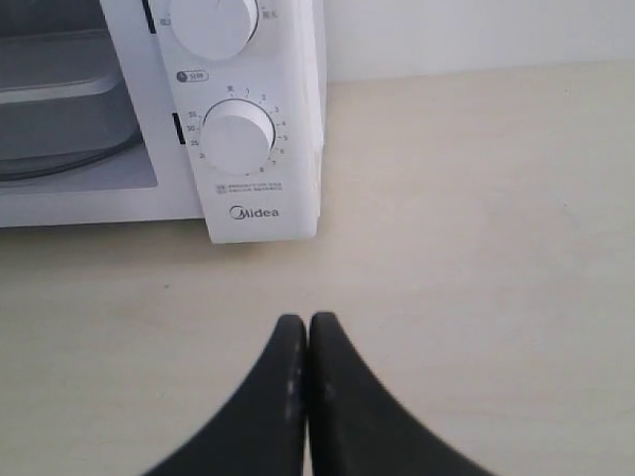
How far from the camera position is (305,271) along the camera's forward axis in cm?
39.3

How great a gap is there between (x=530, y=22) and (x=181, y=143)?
17.78 inches

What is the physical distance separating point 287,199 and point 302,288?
0.216ft

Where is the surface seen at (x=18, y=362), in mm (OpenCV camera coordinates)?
(-197, 81, 348)

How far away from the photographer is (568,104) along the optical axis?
561 millimetres

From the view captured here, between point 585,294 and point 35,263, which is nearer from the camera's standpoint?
point 585,294

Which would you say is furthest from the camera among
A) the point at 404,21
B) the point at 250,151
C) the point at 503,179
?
the point at 404,21

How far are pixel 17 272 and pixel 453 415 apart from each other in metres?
0.345

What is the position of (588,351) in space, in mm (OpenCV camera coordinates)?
(161, 67, 319)

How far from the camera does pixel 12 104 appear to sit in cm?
41.1

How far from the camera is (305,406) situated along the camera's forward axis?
0.103 metres

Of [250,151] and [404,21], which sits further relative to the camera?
[404,21]

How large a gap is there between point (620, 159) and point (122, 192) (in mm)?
430

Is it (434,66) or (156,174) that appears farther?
(434,66)

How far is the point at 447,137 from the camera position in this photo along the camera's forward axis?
0.529m

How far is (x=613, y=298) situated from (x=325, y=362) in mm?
319

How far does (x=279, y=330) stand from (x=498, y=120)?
1.657 ft

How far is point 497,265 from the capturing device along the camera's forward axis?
1.252ft

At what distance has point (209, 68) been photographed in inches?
11.95

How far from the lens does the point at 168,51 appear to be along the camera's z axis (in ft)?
0.981

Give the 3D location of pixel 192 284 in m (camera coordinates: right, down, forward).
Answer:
(-0.094, 0.035, 0.392)

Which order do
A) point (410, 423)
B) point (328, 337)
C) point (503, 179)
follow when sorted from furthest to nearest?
point (503, 179) → point (328, 337) → point (410, 423)

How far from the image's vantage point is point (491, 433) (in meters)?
0.285
